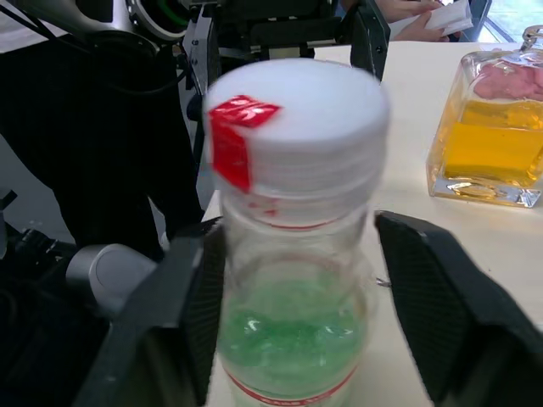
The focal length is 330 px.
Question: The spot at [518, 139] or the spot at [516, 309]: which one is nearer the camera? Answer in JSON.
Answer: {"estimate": "spot at [516, 309]"}

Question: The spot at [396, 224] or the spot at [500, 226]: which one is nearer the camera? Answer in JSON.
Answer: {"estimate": "spot at [396, 224]"}

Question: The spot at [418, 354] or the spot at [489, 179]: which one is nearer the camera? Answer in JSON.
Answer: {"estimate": "spot at [418, 354]"}

